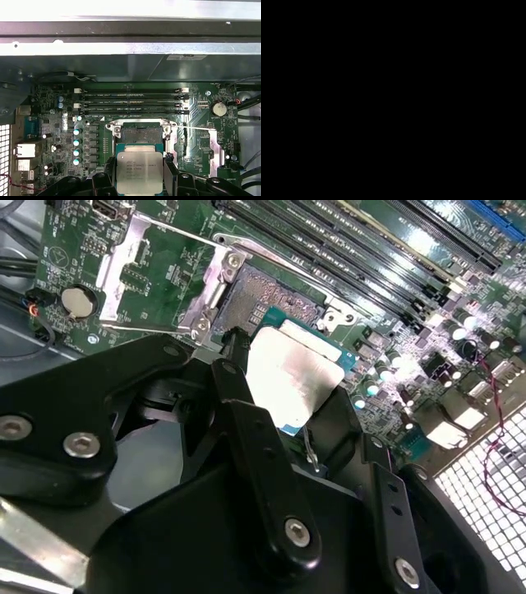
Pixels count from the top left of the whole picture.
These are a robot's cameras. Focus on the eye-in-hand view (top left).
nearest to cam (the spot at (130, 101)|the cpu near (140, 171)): The cpu near (140, 171).
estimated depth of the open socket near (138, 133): 23.3cm.
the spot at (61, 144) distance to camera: 23.3cm.
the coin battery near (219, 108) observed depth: 23.3cm.
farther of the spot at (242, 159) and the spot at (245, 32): The spot at (242, 159).
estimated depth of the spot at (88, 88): 23.7cm.
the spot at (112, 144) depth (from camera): 23.0cm.
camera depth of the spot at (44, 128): 23.5cm.
